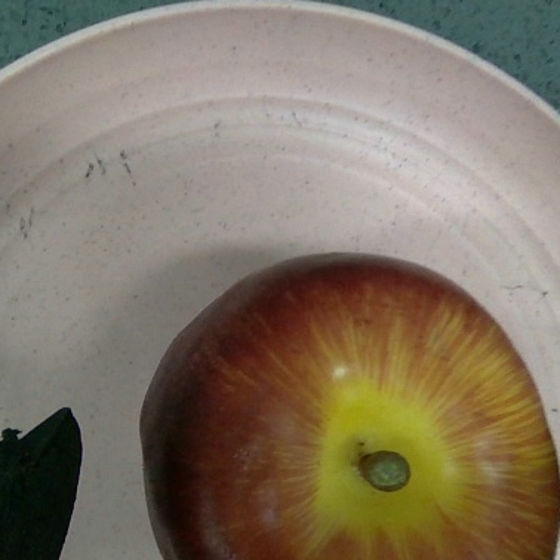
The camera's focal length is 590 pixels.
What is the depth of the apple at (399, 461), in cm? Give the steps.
True size ≈ 6.7 cm
Edges: (144, 461), (556, 461)
Apparent size = 556 − 144 = 412 px
Depth = focal length × true size ÷ apparent size = 590 × 6.7 ÷ 412 = 9.6 cm
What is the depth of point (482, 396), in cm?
9.3
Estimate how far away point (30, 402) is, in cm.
14.7
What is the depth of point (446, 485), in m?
0.09
